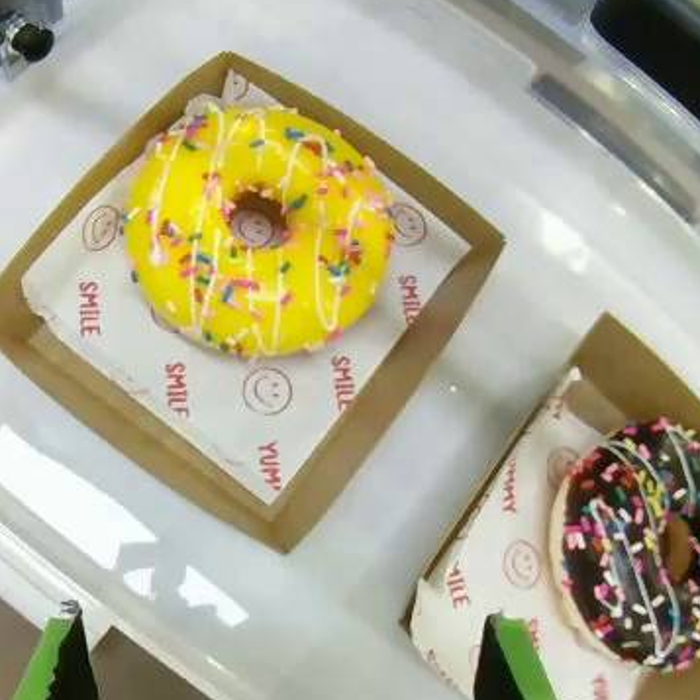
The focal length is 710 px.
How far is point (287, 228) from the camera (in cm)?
23.9
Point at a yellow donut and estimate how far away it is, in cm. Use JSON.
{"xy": [285, 299], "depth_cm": 22.7}
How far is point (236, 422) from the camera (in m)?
0.250
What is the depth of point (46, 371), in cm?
23.5
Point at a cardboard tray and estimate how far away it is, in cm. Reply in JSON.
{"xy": [6, 320], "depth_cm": 22.8}
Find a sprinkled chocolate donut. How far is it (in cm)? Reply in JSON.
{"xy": [651, 520], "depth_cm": 22.4}
